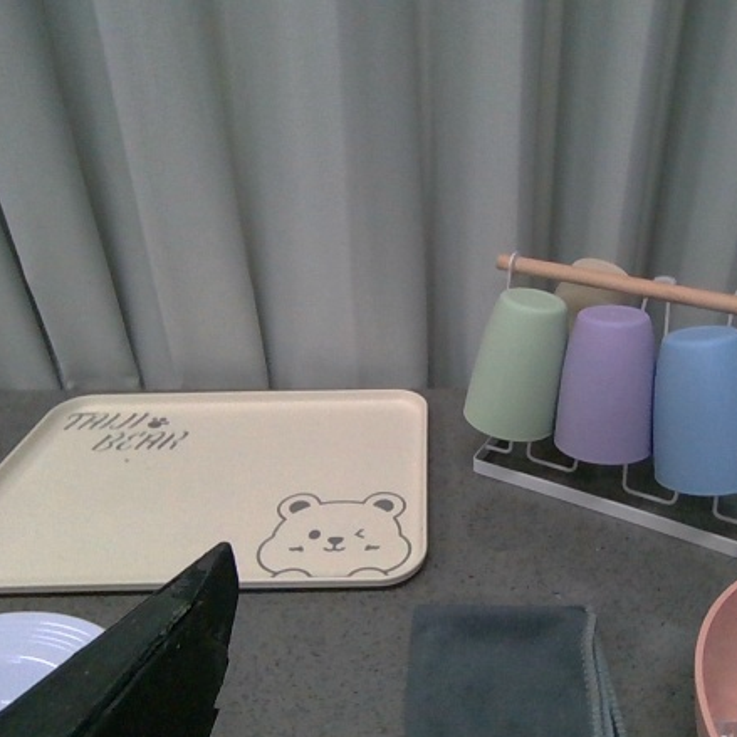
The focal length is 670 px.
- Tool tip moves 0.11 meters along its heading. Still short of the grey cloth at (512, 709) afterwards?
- yes
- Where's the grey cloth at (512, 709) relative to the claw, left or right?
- right
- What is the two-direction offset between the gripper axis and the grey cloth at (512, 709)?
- right 0.033 meters, down 0.271 meters
